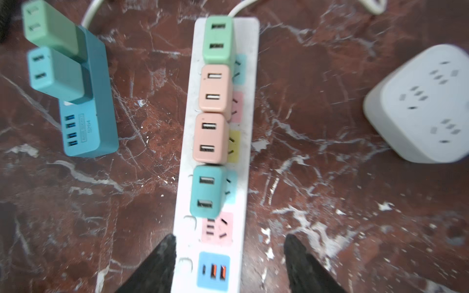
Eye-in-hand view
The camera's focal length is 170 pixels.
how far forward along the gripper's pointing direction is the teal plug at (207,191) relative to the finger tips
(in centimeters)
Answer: Approx. 4.6cm.
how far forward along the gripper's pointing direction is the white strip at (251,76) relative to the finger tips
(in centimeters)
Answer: Approx. 14.2cm.
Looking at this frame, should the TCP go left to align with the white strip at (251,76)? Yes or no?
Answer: no
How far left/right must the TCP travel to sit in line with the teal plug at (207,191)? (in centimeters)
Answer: 1.5cm left or so.
